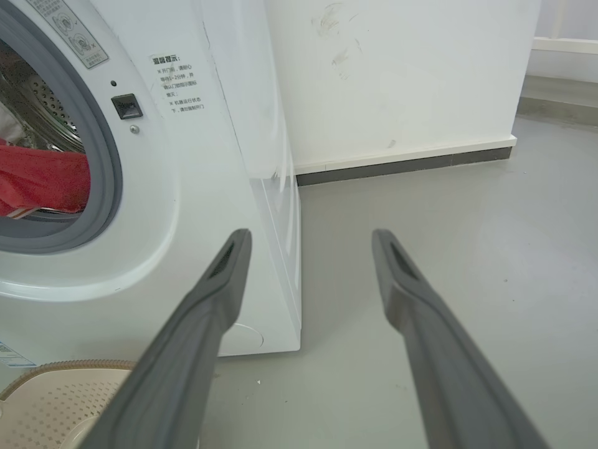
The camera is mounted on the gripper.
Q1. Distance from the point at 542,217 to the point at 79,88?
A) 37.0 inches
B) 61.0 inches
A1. A)

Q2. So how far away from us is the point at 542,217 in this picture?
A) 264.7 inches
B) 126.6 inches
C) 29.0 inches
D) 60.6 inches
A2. C)

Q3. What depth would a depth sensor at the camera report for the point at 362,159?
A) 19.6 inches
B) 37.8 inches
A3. B)

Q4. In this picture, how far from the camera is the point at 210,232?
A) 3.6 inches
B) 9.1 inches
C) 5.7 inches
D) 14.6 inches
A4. D)

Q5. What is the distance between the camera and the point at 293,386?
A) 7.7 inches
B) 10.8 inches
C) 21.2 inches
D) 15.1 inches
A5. C)

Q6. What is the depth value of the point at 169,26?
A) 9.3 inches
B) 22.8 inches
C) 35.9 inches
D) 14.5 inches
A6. A)

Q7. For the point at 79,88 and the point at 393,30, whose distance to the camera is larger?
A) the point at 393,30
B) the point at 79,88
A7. A)

